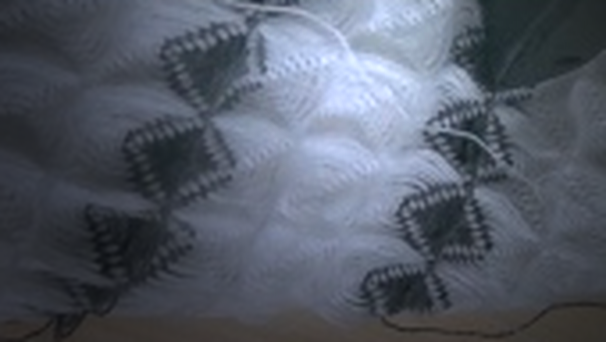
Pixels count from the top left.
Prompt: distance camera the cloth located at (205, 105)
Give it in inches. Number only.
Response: 3.3

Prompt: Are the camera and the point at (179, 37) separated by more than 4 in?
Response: nope

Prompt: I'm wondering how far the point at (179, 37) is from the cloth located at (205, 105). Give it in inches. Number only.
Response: 0.3

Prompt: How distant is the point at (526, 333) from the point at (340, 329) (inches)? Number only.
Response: 1.4

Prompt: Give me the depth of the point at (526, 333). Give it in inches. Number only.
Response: 6.1

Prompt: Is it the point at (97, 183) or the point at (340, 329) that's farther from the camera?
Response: point at (340, 329)

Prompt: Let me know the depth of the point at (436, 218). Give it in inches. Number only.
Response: 3.9

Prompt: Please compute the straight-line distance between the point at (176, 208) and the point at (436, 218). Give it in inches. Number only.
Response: 1.3

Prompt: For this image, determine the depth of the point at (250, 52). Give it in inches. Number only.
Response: 3.3

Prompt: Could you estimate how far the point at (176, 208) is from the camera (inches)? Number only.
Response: 3.4

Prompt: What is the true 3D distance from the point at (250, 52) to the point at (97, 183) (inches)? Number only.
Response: 0.9

